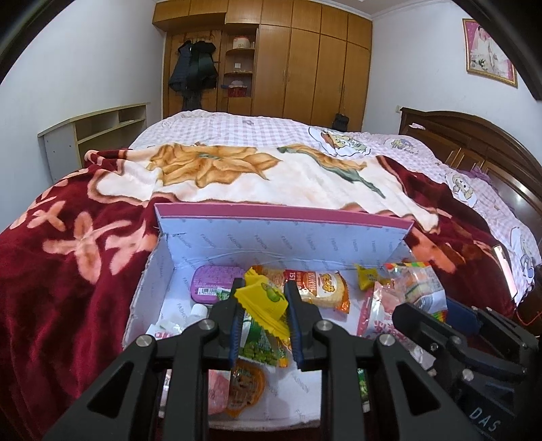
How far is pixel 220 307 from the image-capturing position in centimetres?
9.1

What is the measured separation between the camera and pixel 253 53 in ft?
6.92

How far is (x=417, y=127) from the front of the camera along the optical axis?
1372 mm

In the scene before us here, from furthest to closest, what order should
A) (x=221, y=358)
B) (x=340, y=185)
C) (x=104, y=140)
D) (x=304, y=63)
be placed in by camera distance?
1. (x=304, y=63)
2. (x=104, y=140)
3. (x=340, y=185)
4. (x=221, y=358)

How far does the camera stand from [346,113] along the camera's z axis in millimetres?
2411

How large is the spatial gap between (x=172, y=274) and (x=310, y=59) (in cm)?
295.1

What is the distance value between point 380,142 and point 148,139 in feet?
4.63

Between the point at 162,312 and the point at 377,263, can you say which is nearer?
the point at 162,312

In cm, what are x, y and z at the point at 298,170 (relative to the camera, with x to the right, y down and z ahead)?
(9.5, -15.9, 51.5)

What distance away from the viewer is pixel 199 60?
6.918 ft

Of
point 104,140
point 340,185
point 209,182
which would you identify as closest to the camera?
point 209,182

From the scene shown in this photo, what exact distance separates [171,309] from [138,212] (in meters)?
0.21

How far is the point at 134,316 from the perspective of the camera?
0.13 metres

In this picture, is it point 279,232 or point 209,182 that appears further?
point 209,182

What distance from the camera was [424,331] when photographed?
7.5cm

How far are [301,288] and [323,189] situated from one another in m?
0.29

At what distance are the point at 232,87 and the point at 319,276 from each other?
9.900 feet

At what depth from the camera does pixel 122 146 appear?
1427 mm

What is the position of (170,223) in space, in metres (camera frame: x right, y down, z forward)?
(-0.087, -0.008, 0.185)

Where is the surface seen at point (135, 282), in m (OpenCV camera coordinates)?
(-0.132, 0.053, 0.184)

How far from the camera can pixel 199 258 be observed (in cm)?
22.0

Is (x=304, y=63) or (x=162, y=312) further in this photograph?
(x=304, y=63)

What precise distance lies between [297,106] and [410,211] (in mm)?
2525
